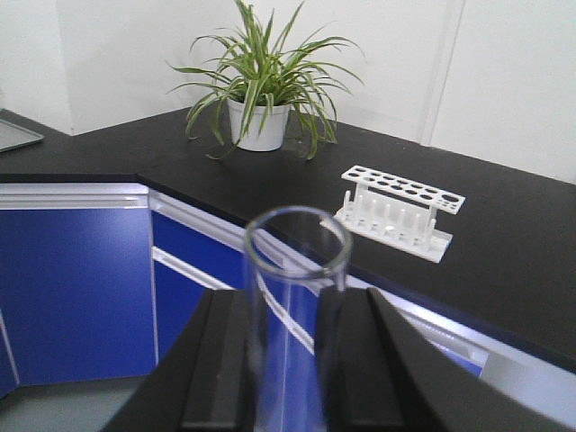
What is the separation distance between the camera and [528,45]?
1.148 m

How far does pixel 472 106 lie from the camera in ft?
4.163

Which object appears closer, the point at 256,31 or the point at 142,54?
the point at 256,31

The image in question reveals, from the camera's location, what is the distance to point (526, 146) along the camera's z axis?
48.45 inches

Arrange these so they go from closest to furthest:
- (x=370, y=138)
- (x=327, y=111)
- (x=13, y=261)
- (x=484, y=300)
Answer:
(x=484, y=300), (x=13, y=261), (x=370, y=138), (x=327, y=111)

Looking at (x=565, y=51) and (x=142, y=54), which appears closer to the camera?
(x=565, y=51)

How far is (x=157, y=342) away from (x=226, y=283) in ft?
1.372

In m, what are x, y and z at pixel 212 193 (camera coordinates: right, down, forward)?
(-0.160, -0.017, 0.958)

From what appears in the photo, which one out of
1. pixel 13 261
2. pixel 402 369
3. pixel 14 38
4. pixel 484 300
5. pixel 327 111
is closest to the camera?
pixel 402 369

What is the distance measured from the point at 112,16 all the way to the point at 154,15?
0.454 feet

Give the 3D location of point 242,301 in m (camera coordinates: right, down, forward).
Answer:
(-0.011, 0.024, 0.106)

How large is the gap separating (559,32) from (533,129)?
24.5 centimetres

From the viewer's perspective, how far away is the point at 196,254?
3.433 ft

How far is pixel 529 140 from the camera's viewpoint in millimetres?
1222

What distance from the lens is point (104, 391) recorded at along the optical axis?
137.3 centimetres

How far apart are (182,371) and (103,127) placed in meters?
1.277

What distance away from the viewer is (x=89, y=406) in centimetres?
132.3

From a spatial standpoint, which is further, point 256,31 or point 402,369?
point 256,31

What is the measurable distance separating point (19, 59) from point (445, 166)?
117.4 centimetres

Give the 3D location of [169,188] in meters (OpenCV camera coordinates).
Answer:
(-0.256, -0.027, 0.969)

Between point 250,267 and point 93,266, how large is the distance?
3.753ft

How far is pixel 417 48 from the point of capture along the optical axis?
129.7cm

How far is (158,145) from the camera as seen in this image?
1.171 m
